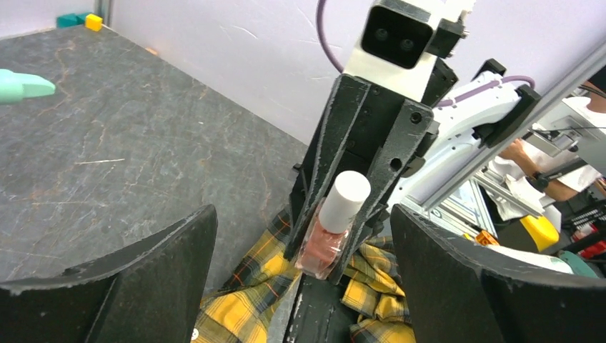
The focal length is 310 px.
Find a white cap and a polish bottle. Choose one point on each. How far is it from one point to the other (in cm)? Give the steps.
White cap: pixel (350, 191), depth ≈ 12.9 cm
Polish bottle: pixel (339, 206), depth ≈ 13.3 cm
Difference across the image ≈ 0.8 cm
Depth difference = 13.3 - 12.9 = 0.4 cm
Distance = √(difference across the image² + depth difference²) = √(0.8² + 0.4²) = 0.9 cm
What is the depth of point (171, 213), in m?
0.505
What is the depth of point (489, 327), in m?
0.067
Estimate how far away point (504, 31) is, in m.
0.635
